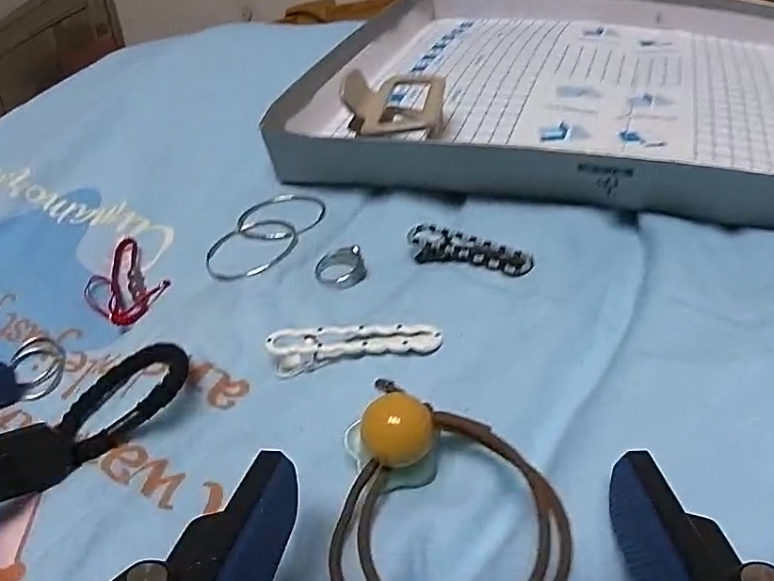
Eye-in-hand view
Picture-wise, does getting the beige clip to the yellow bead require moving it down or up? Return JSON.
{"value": "down"}
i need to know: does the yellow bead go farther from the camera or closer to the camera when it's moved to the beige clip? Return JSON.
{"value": "farther"}
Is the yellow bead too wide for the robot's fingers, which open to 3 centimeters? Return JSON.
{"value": false}
